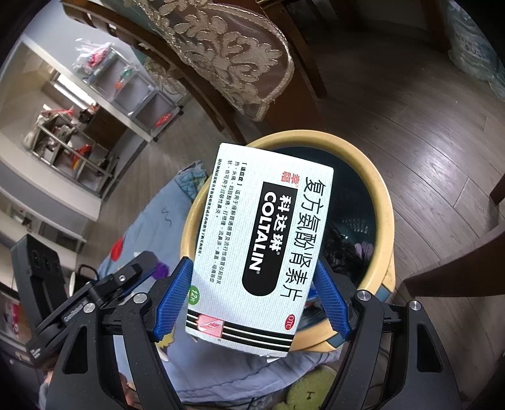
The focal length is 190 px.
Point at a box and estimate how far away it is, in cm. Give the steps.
Location: (265, 209)
Edges: (197, 238), (315, 264)
Size in the image = sqrt((315 - 197)^2 + (264 - 238)^2) = 121 px
Actual size ≈ 7.0 cm
Depth = focal length * actual size / size in the image = 190 * 7.0 / 121 = 11.0 cm
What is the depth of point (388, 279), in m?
0.122
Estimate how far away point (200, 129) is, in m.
1.020
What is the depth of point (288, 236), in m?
0.106
